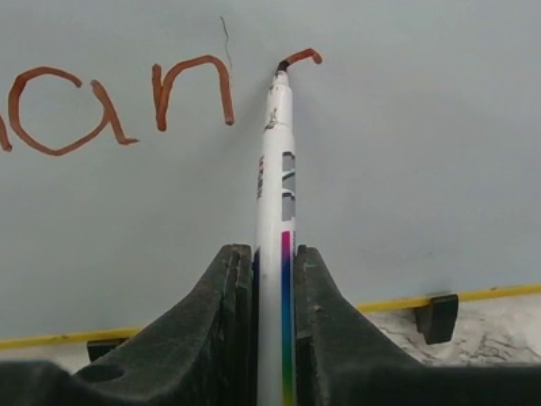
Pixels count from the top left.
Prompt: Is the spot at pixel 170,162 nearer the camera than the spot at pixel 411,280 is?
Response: yep

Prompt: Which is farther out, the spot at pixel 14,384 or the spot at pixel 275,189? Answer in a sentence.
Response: Given the spot at pixel 14,384 and the spot at pixel 275,189, the farther one from the lens is the spot at pixel 275,189.

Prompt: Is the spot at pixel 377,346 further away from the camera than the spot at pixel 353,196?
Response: nope

